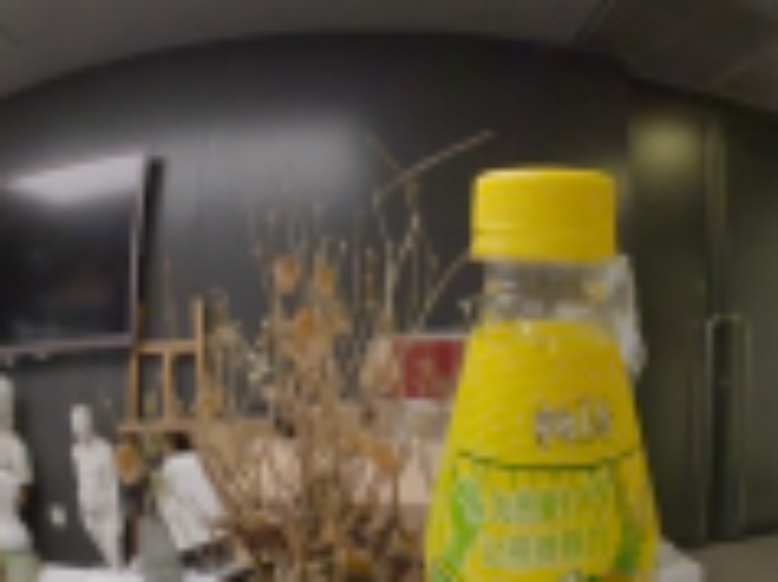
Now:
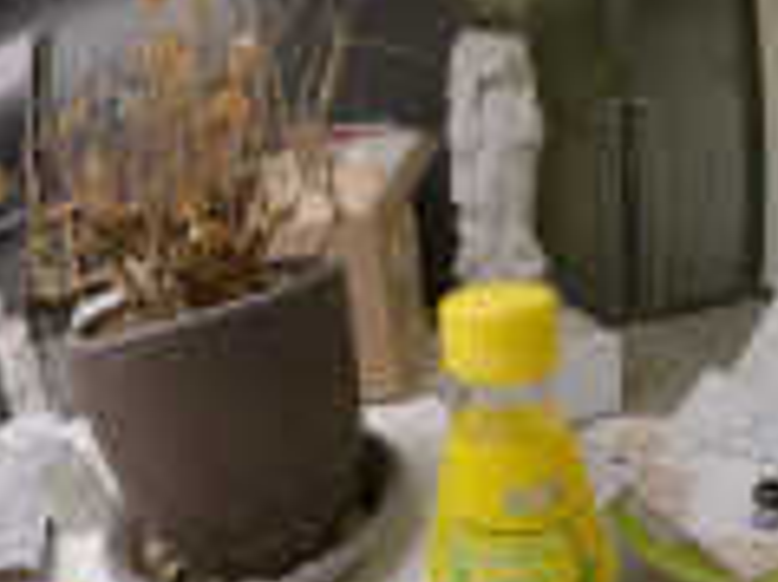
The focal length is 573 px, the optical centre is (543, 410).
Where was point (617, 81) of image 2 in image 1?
[715, 297]
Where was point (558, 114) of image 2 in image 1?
[657, 336]
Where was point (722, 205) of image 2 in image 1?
out of view
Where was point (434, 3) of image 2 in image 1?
hidden
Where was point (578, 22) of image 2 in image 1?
[679, 237]
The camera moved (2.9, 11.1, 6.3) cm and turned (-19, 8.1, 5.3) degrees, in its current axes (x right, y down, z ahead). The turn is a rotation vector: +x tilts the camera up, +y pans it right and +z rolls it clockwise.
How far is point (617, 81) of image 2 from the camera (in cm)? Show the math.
Same point in image 1: (715, 297)
Lens distortion: too large to triangulate
Estimated depth ≈ 272.3 cm
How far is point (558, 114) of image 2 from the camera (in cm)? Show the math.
Same point in image 1: (657, 336)
Lens distortion: too large to triangulate
Estimated depth ≈ 267.5 cm
